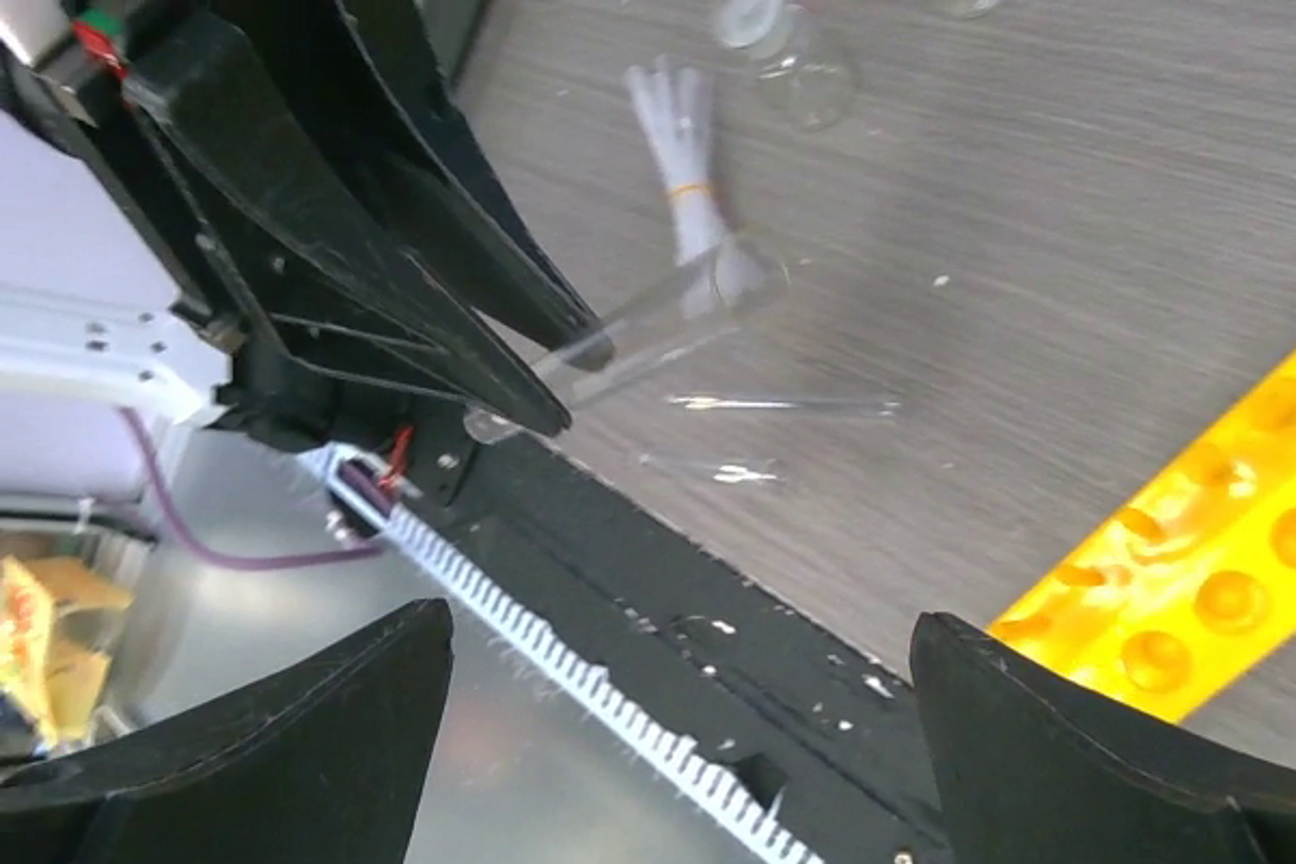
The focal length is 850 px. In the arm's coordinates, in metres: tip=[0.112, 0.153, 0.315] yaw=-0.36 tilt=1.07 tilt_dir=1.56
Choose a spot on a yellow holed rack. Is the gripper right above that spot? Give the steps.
Yellow holed rack: at (1253, 533)
Where the gripper would land: (1018, 603)
Offset right in the image ≈ 0.093 m
Offset up in the image ≈ 0.025 m
Image right, in the arm's axes = (cos(yaw), sin(yaw)) = (cos(-0.36), sin(-0.36)) = (0.936, -0.352)
Image up, in the arm's axes = (-sin(yaw), cos(yaw)) = (0.352, 0.936)
Move = offset right · image right + offset up · image up = 0.093 · (0.936, -0.352) + 0.025 · (0.352, 0.936) = (0.096, -0.009) m
Target = tip + move = (0.112, 0.153) + (0.096, -0.009) = (0.208, 0.144) m
Distance to move = √(0.096² + (-0.009)²) = 0.096 m
Lined up (within 0.02 m)? 0.096 ≥ 0.02, so no
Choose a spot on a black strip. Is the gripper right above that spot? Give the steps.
Black strip: at (779, 701)
Where the gripper would land: (1018, 603)
Offset right in the image ≈ -0.129 m
Offset up in the image ≈ -0.056 m
Image right, in the arm's axes = (cos(yaw), sin(yaw)) = (cos(-0.36), sin(-0.36)) = (0.936, -0.352)
Image up, in the arm's axes = (-sin(yaw), cos(yaw)) = (0.352, 0.936)
Move = offset right · image right + offset up · image up = -0.129 · (0.936, -0.352) + (-0.056) · (0.352, 0.936) = (-0.140, -0.007) m
Target = tip + move = (0.112, 0.153) + (-0.140, -0.007) = (-0.028, 0.146) m
Distance to move = √((-0.140)² + (-0.007)²) = 0.140 m
Lined up (within 0.02 m)? 0.140 ≥ 0.02, so no
